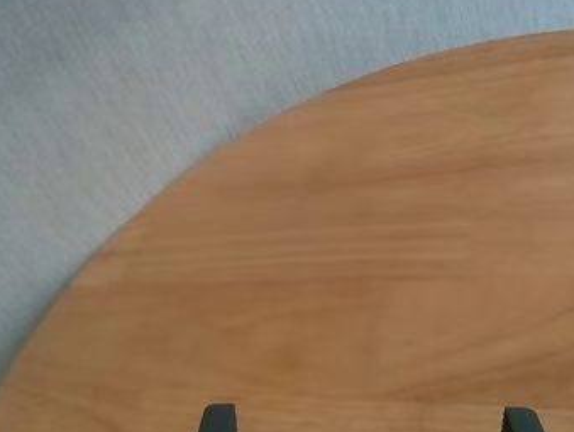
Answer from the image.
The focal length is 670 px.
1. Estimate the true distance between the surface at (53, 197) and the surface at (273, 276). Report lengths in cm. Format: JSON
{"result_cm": 17.1}
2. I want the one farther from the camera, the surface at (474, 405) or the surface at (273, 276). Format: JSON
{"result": "surface at (273, 276)"}
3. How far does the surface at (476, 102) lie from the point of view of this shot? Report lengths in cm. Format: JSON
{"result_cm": 45.5}
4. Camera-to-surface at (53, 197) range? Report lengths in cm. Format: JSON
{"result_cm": 46.8}
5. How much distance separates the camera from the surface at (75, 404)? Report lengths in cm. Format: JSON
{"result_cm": 39.3}
